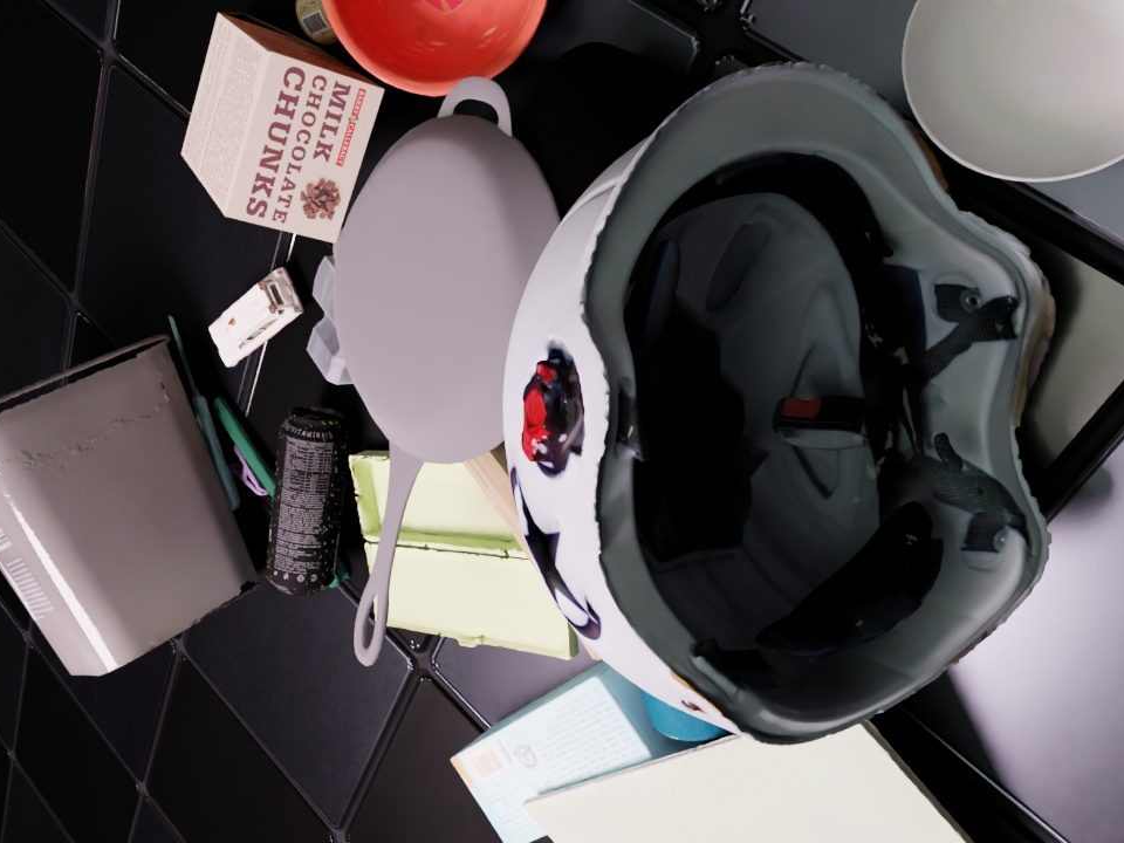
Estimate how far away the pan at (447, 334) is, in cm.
61.7
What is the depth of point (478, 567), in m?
0.73
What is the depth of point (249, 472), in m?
0.89
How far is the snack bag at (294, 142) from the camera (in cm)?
69.4
